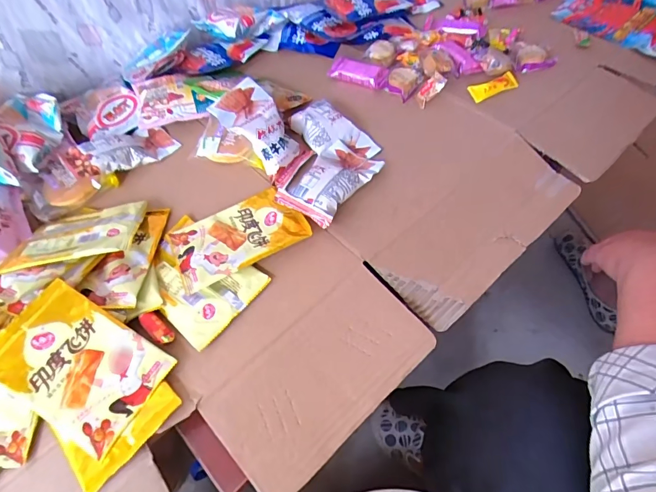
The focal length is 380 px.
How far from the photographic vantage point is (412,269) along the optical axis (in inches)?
16.74

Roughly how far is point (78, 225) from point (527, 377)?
1.725ft

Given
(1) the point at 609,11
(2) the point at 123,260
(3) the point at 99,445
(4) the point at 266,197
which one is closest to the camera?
(3) the point at 99,445

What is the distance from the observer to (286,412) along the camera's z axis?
36.5 cm

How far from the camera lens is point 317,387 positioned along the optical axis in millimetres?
377

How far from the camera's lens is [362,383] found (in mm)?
378

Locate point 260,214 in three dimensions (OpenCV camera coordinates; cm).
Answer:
(-8.3, -3.8, 46.5)

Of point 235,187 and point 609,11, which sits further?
point 609,11

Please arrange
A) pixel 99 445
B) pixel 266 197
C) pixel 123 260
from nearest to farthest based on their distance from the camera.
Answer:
pixel 99 445 → pixel 123 260 → pixel 266 197

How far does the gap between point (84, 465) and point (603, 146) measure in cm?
68.3

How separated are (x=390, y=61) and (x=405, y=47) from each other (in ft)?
0.109

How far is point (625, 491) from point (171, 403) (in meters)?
0.354

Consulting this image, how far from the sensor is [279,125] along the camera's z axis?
19.07 inches

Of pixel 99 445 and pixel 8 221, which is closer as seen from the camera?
pixel 99 445

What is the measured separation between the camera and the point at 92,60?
23.09 inches

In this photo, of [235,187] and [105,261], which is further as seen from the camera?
[235,187]

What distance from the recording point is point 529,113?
52.8 cm

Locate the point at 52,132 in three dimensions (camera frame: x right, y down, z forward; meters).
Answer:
(-0.371, -0.152, 0.512)

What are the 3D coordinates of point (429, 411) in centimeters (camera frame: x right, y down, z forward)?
(10.4, 16.9, 38.9)

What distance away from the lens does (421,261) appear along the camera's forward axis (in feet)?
1.414

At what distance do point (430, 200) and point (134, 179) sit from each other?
414 mm

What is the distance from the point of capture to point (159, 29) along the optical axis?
0.624m

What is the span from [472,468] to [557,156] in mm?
390
